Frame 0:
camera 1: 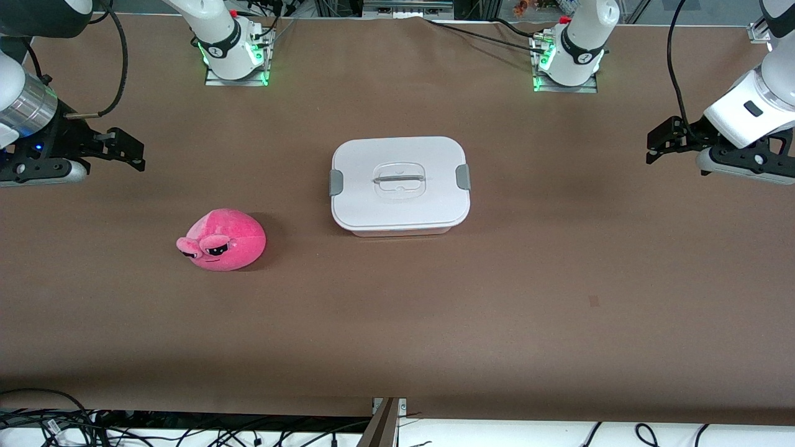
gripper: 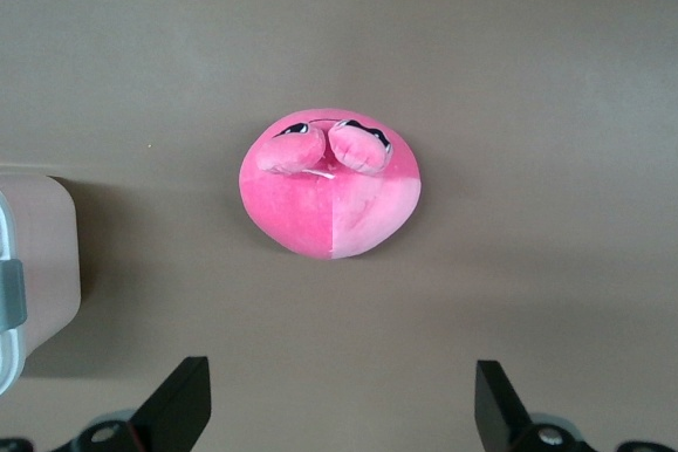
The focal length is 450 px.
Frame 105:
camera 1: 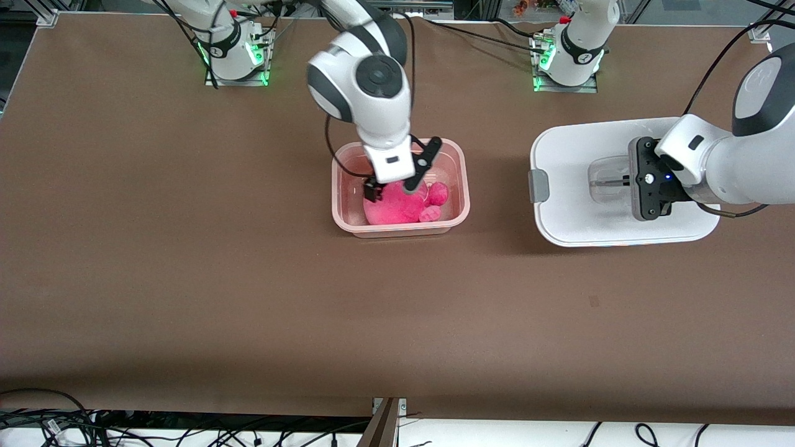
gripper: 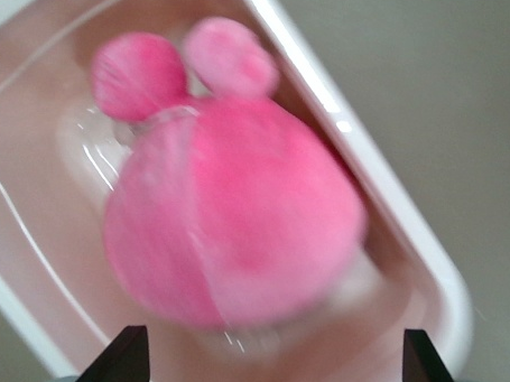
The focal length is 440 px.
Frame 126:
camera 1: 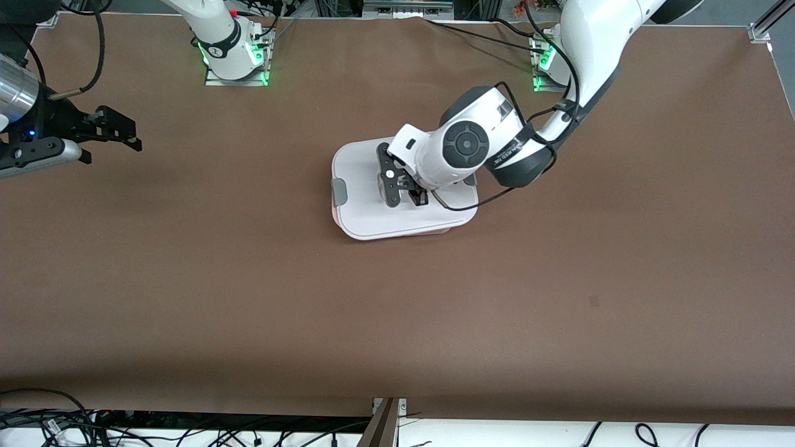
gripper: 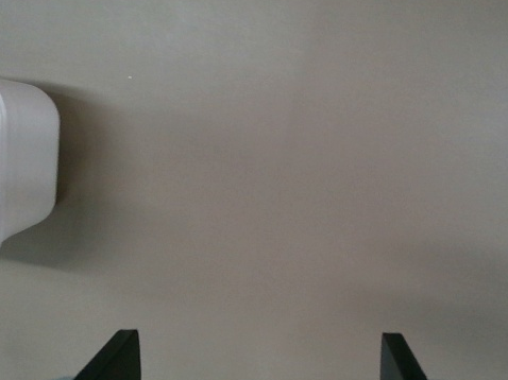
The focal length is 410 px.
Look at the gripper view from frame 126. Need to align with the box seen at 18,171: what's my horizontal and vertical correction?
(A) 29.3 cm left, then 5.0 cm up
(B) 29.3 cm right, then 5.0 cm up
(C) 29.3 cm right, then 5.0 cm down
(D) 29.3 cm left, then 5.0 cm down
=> (A)
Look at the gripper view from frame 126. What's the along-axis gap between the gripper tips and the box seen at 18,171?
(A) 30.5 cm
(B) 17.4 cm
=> (A)
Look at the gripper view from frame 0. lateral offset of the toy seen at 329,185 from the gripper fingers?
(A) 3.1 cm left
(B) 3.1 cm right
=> (A)
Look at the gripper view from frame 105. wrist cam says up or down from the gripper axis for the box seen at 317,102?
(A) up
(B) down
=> (A)
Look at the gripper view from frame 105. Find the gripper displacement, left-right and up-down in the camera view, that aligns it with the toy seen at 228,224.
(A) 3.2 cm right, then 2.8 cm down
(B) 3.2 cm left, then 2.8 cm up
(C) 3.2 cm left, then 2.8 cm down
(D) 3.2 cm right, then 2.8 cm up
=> (B)
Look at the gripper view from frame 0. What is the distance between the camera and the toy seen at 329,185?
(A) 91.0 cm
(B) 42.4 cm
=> (B)
